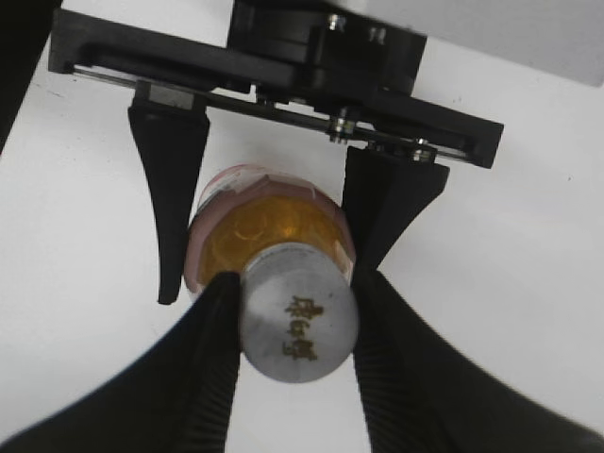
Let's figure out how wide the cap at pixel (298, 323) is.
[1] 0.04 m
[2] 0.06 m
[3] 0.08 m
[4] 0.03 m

4

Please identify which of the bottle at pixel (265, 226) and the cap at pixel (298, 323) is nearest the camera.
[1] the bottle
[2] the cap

2

